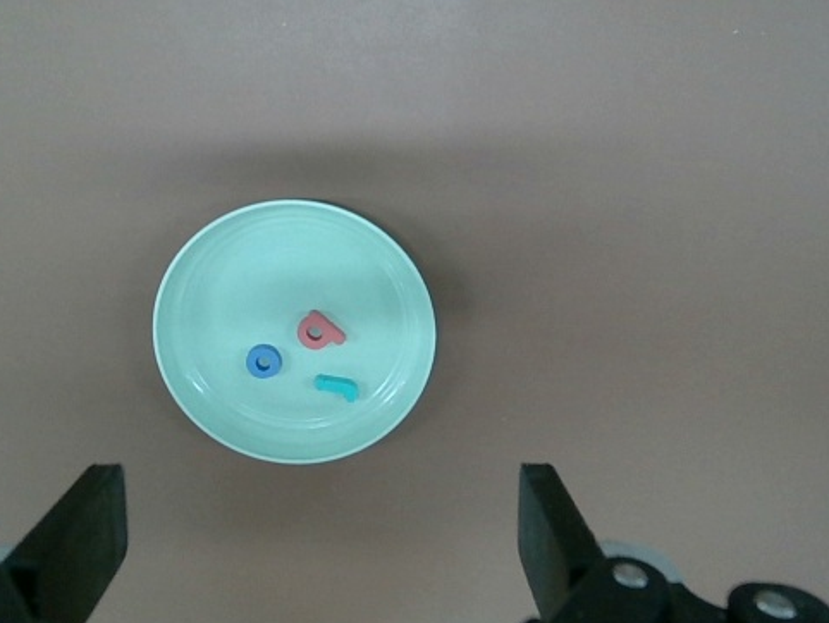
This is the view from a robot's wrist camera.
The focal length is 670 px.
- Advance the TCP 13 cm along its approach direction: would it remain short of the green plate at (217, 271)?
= yes
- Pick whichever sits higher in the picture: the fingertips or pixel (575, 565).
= the fingertips
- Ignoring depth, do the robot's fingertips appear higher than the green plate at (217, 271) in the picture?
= no
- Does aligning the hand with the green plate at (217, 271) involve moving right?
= no
